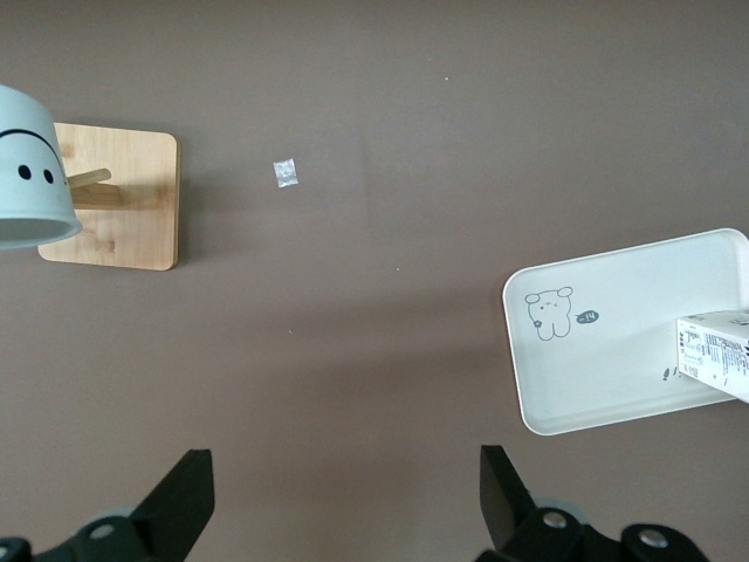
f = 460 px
How far does the small pale scrap located at (284,169) sit to either side of the jaws? (in centimetres) Answer: Left: 10.1 cm
Moving forward 57 cm along where it's aimed, does the hand stay short of the small pale scrap located at (284,169)? Answer yes or no. Answer: No
In the gripper's own frame, what's the up/down move from the current aim to the small pale scrap located at (284,169)? (in centimetres) Answer: Up: 16.7 cm
